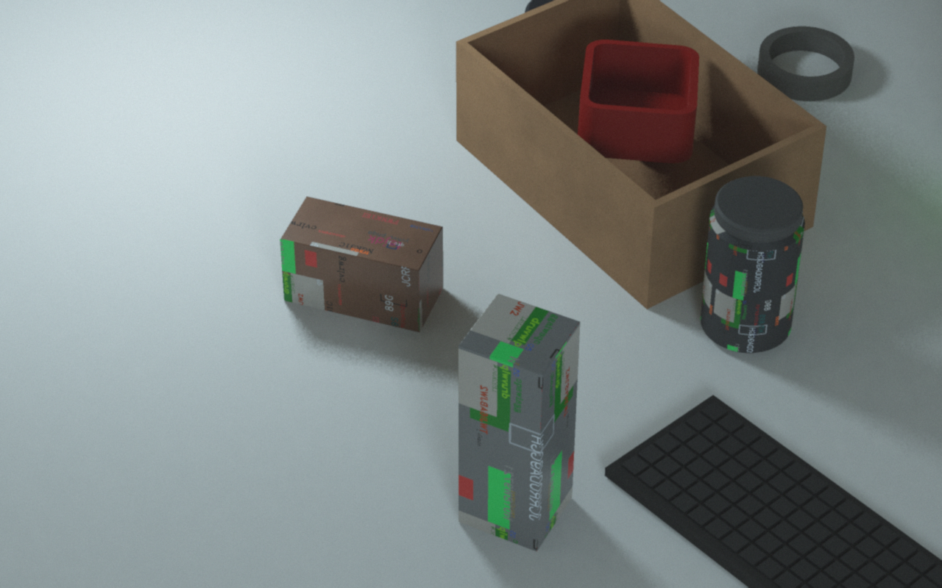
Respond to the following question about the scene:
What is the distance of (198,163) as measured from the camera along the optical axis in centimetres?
225.5

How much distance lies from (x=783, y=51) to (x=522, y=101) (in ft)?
1.234

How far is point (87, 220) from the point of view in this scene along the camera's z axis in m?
2.192

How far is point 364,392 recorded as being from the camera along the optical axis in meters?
2.021

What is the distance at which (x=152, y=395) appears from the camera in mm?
2018

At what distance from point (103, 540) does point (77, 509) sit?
0.139ft

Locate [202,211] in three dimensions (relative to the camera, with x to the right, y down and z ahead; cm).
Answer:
(-25.4, -7.8, 220.2)

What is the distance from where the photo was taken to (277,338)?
2.072m

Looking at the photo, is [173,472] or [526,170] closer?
[173,472]

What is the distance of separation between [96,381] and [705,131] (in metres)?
0.646

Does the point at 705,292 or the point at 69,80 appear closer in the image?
the point at 705,292

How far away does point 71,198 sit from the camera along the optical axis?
2215 millimetres

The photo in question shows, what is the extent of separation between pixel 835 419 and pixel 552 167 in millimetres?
358

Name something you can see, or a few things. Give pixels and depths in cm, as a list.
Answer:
- bin [639,100]: 221.6 cm

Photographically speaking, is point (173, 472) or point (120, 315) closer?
point (173, 472)

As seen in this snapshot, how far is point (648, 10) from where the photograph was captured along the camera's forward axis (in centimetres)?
226.2

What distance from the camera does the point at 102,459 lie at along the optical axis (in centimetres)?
196.1

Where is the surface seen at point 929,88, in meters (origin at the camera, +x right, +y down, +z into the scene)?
(0.463, -0.208, 2.347)
